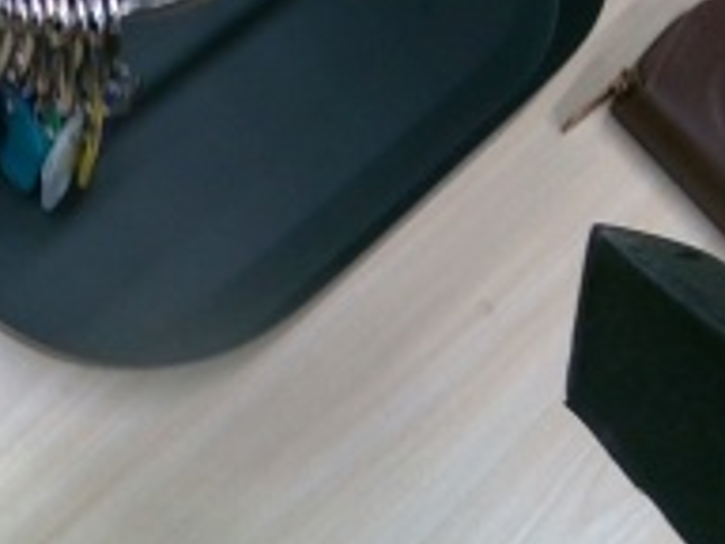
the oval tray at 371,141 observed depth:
31 cm
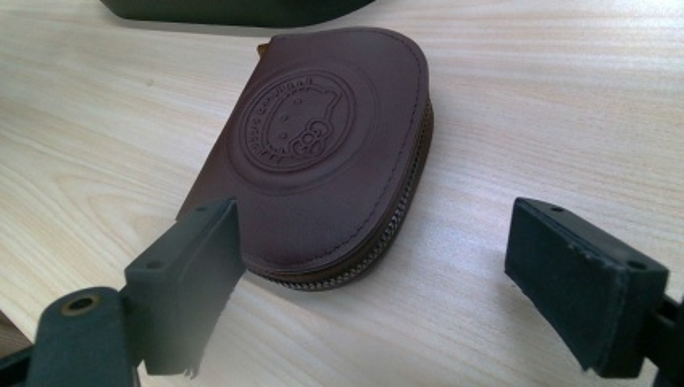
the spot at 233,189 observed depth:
13 cm
